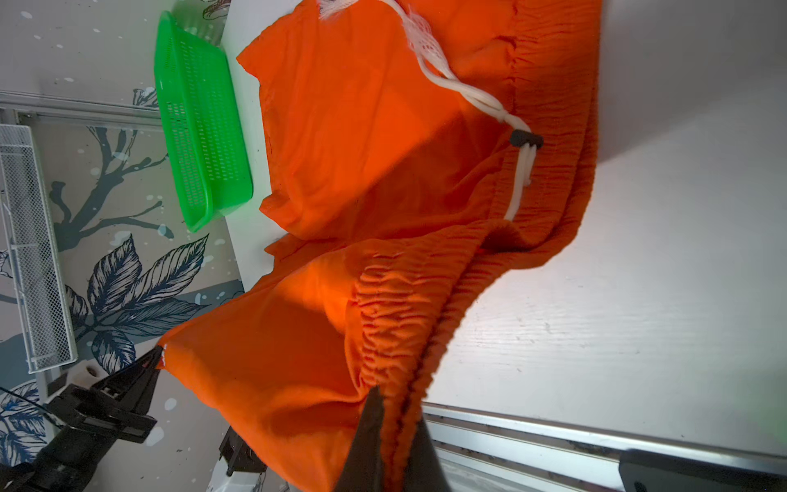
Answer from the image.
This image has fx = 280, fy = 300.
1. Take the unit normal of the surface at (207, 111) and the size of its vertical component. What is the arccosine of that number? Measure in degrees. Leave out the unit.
76
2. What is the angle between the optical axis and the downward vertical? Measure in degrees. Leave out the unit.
46
